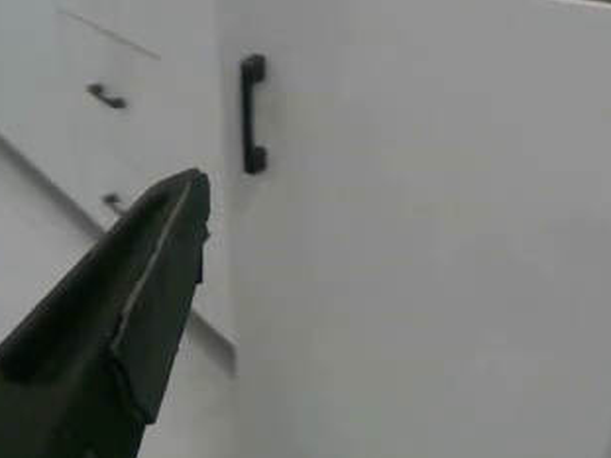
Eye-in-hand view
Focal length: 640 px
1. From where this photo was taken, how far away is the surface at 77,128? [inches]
Maybe 49.5 in.
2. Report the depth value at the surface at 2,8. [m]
It's about 1.372 m away.
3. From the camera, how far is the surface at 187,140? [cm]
It's about 93.9 cm away.
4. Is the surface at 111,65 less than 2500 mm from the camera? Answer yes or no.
yes
